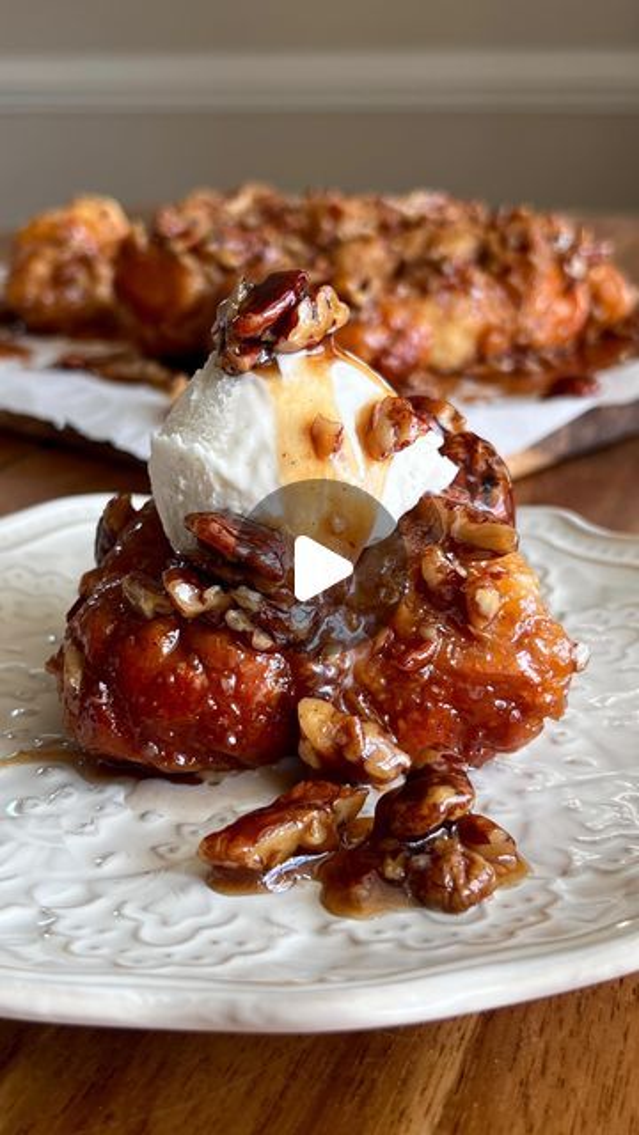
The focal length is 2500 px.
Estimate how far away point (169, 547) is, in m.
0.460
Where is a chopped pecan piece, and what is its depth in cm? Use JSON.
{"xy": [286, 829], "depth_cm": 41.9}
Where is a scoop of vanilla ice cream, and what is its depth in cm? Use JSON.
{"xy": [277, 440], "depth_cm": 44.4}
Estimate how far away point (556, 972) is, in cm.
38.0
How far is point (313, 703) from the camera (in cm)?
44.2
